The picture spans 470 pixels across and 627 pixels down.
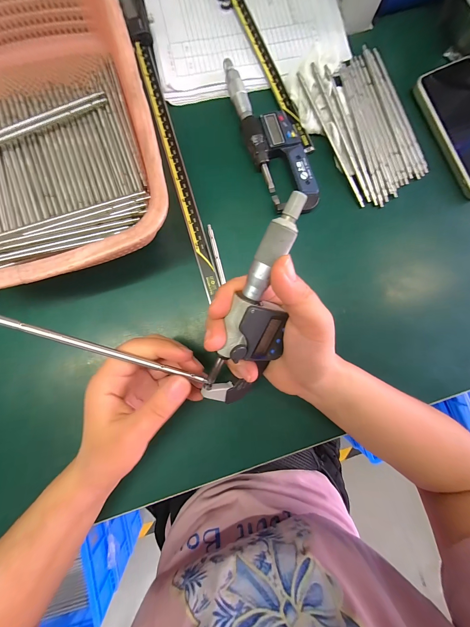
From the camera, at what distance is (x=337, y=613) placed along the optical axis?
0.166m

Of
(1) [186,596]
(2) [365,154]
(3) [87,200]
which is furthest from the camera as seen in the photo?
(2) [365,154]

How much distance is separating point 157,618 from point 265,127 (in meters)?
0.452

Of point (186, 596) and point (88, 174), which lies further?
point (88, 174)

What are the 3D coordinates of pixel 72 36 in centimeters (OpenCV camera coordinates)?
(-17.4, -29.7, 26.1)

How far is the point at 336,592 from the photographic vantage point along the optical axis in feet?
0.579

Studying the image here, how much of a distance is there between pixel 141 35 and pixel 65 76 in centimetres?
9.7

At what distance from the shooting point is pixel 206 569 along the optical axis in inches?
8.36

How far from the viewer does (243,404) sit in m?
0.275

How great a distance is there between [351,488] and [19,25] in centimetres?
91.5

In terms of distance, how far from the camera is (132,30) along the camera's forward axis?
0.272m

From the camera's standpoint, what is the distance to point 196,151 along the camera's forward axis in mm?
277

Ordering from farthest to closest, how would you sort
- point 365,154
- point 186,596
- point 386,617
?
1. point 365,154
2. point 186,596
3. point 386,617

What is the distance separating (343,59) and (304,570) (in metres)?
0.514

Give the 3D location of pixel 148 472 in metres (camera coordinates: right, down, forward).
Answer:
(-0.086, 0.156, 0.240)

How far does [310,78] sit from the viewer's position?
266mm

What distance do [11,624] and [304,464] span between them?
315 millimetres

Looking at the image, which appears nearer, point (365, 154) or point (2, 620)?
point (2, 620)

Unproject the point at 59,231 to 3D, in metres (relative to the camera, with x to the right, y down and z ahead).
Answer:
(-0.168, -0.079, 0.233)

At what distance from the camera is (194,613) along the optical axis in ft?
0.604

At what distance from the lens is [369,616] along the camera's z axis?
16.2 cm

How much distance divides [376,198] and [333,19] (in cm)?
21.7

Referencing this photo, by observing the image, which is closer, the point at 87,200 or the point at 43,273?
the point at 43,273
